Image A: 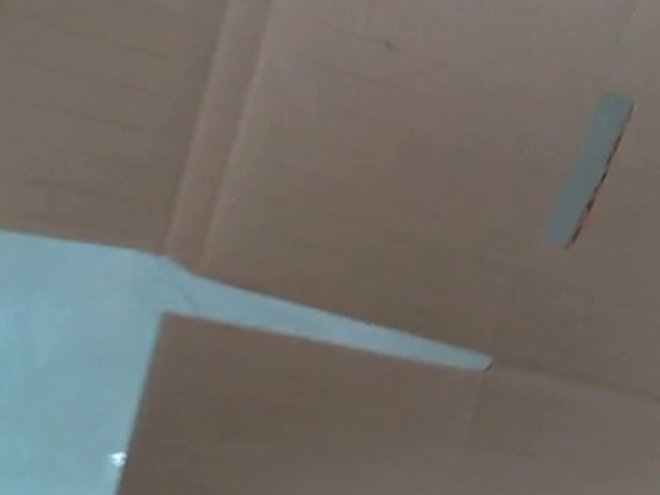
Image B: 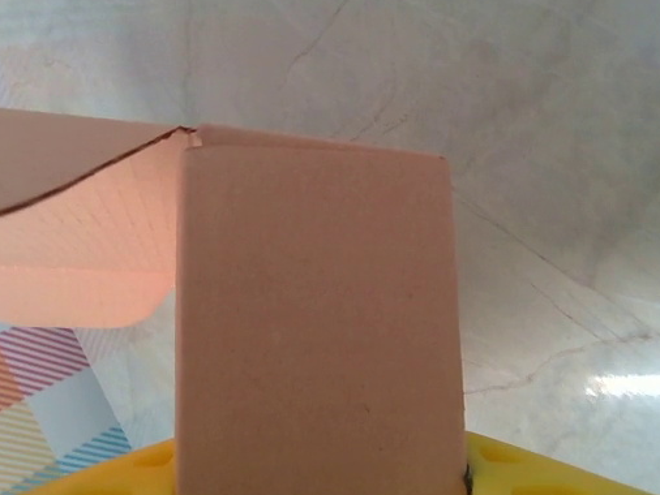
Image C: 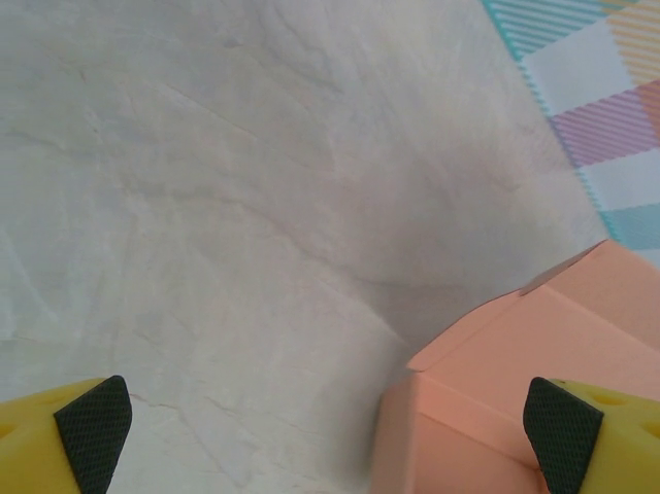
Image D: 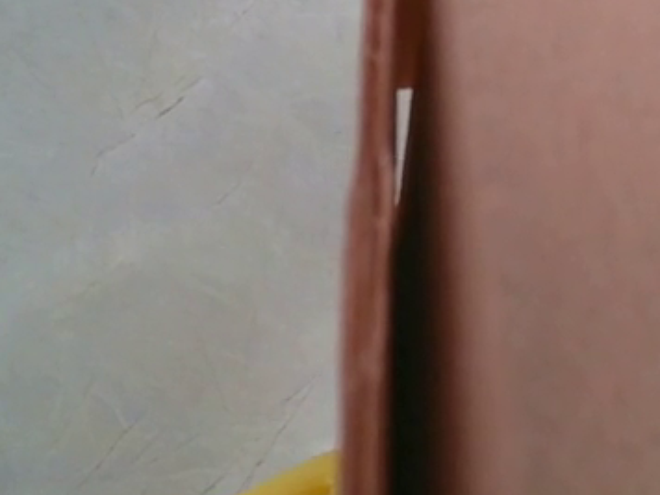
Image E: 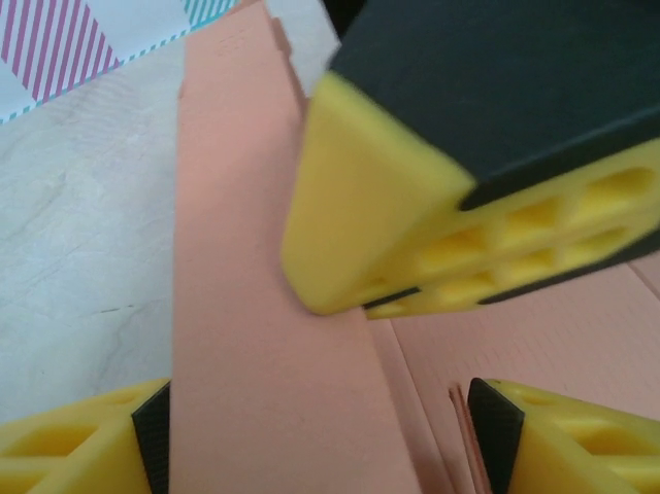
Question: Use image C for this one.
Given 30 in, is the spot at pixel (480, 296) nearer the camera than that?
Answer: Yes.

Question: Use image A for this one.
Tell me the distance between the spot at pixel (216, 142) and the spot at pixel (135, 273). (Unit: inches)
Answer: 4.8 in.

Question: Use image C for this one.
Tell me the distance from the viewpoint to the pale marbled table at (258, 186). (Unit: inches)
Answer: 9.8 in.

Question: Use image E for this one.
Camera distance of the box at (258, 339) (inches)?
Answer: 2.9 in.

